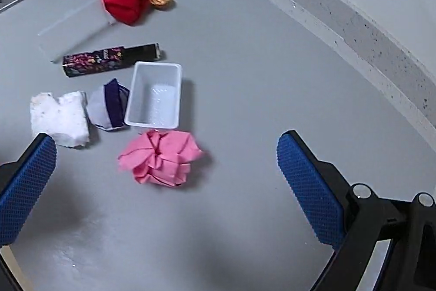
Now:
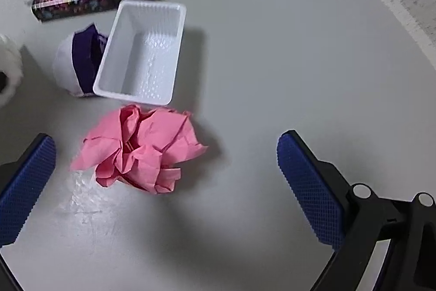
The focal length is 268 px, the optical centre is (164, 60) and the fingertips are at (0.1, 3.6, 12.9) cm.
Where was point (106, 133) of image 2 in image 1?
[140, 146]
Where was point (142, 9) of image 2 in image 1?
[150, 67]
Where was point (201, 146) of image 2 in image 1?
[201, 151]
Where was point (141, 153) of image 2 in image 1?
[165, 155]
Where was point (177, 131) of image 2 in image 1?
[184, 142]
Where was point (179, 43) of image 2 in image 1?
[179, 90]
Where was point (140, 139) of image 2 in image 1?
[161, 148]
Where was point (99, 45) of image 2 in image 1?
[120, 93]
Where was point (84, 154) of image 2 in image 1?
[125, 163]
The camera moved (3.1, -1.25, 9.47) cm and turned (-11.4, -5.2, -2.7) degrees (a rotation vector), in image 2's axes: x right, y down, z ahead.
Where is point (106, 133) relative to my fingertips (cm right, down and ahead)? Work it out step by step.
Same point in image 1: (140, 146)
Lens distortion: small
With the camera's turn undone = (140, 146) rotated by (11.4, 5.2, 2.7) degrees = (162, 89)
Parallax in x = 162 - 106 = 56 px
Pixels from centre = 162 - 164 = -2 px
Depth = (focal length * move right - pixels from centre * move ahead) / parallax = (268 * 3.1 - (-2) * 9.47) / 56 = (830.8 - (-18.94)) / 56 = 849.74 / 56 = 15.2 cm
Right of the camera ~ -3.5 cm
Down from the camera ~ 4.3 cm
From the fingertips = (right, down, depth) - fingertips = (-3.5, 4.3, 15.2) - (0.1, 3.6, 12.9) = (-3.6, 0.7, 2.3) cm
Between the fingers? no
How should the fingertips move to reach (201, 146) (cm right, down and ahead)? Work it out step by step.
Same point in image 1: (201, 151)
Lens distortion: small
With the camera's turn undone = (201, 151) rotated by (11.4, 5.2, 2.7) degrees = (221, 98)
Parallax in y = 98 - 146 = -48 px
Pixels from centre = 98 - 60 = 38 px
Depth = (focal length * move down - pixels from centre * move ahead) / parallax = (268 * (-1.25) - 38 * 9.47) / (-48) = (-335 - 359.86) / (-48) = -694.86 / (-48) = 14.5 cm
Right of the camera ~ 2.1 cm
Down from the camera ~ 4.9 cm
From the fingertips = (right, down, depth) - fingertips = (2.1, 4.9, 14.5) - (0.1, 3.6, 12.9) = (2.0, 1.3, 1.6) cm
Between the fingers? maybe
